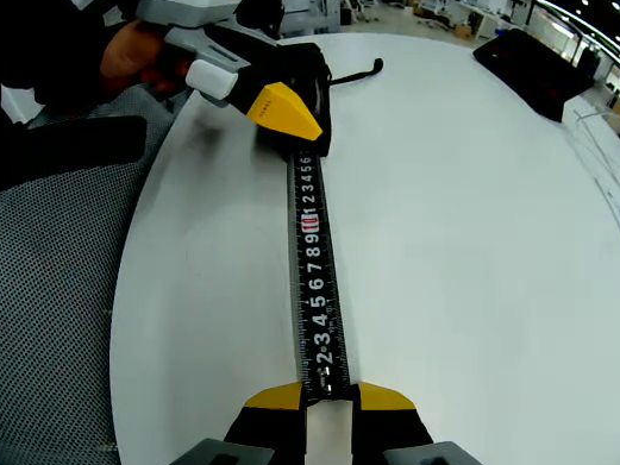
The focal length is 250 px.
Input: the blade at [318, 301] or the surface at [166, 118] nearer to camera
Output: The blade at [318, 301].
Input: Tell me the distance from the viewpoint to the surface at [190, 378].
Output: 126 mm.
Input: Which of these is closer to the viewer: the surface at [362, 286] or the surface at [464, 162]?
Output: The surface at [362, 286].
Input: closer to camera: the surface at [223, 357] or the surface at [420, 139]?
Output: The surface at [223, 357].
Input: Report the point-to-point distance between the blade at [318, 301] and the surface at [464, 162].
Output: 181 mm.
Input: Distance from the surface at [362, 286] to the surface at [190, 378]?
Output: 124 mm.
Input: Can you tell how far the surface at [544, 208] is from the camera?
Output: 160 mm.
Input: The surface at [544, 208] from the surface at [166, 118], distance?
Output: 461 mm.
